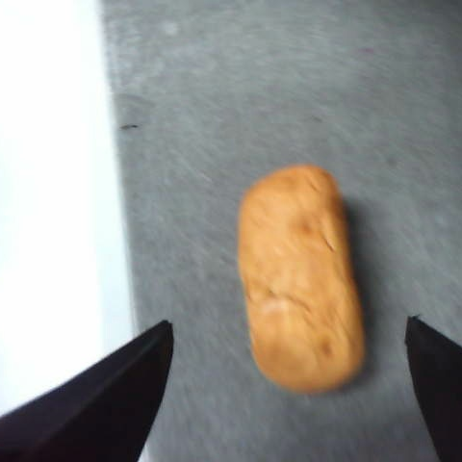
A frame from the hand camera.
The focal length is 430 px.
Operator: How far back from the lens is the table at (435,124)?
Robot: I'd estimate 23.9 centimeters.
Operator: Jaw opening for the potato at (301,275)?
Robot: My estimate is 4.5 centimeters.
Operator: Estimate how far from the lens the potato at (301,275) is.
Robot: I'd say 16.8 centimeters.
